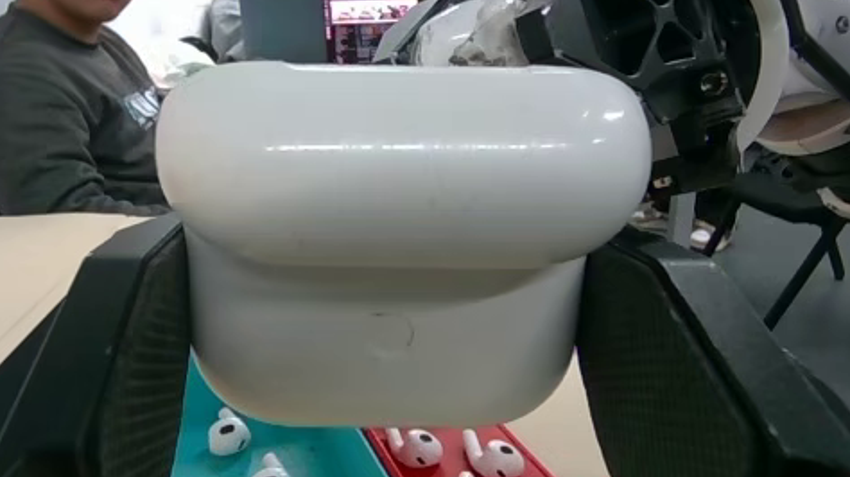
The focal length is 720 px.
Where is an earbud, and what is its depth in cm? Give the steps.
Pixel: (499, 461)
Edge pixels: (465, 450), (524, 470)
Size in pixels = √((524 − 465)² + (470 − 450)²) = 62 px
Actual size ≈ 2.7 cm
Distance from the camera = focal length × actual size ÷ size in pixels = 720 × 2.7 ÷ 62 = 31.4 cm
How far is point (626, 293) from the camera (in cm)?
8.1
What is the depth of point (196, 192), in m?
0.078
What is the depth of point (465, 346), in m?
0.089
